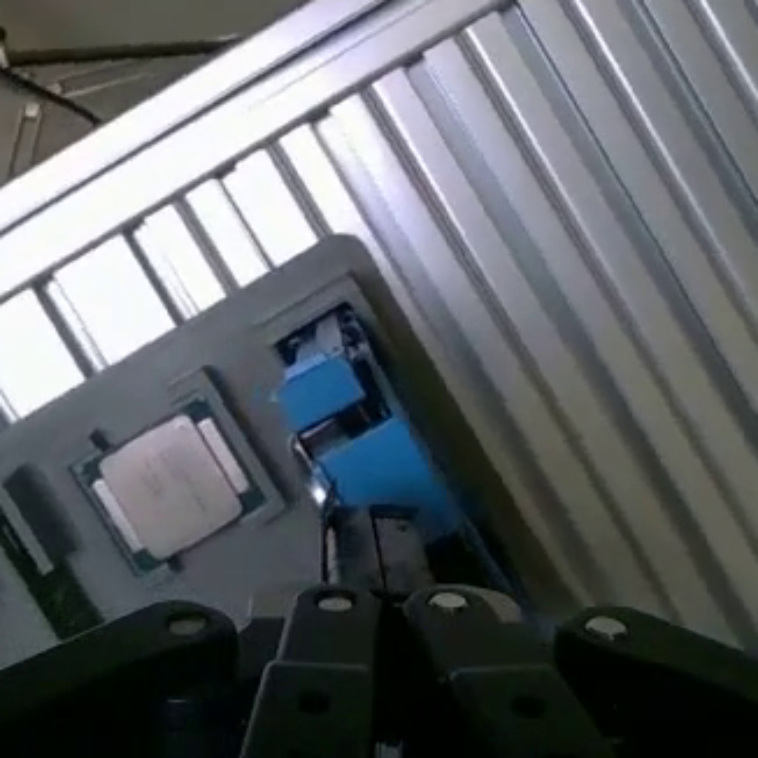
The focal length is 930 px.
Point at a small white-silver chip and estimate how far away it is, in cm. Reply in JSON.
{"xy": [166, 480], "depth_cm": 32.8}
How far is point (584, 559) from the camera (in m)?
0.348
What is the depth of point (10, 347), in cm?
34.9
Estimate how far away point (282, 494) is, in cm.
33.8
